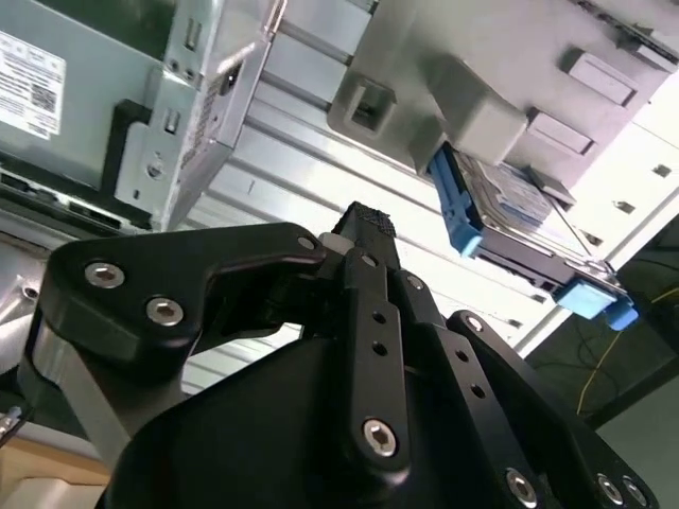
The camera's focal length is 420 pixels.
Q1. How far into the scene is the disk at x=520, y=227, counting from the camera?
A1. Its depth is about 23.9 cm.

Q2. How far into the scene is the spot at pixel x=262, y=177, counting from the camera?
A2. Its depth is about 38.1 cm.

Q3. How far into the scene is the spot at pixel x=90, y=295, counting from the camera?
A3. Its depth is about 6.9 cm.

Q4. How far into the scene is the spot at pixel x=340, y=253, counting from the camera?
A4. Its depth is about 12.9 cm.

Q5. How far into the scene is the spot at pixel x=525, y=59, counting from the camera?
A5. Its depth is about 30.9 cm.

Q6. How far into the scene is the spot at pixel x=446, y=458, counting from the camera?
A6. Its depth is about 7.6 cm.

Q7. Estimate the distance that separates the disk at x=520, y=227 and the spot at pixel x=535, y=364.
A7. Estimated: 161.9 cm.

Q8. the depth at the spot at pixel x=535, y=364?
A8. The depth is 164.0 cm.

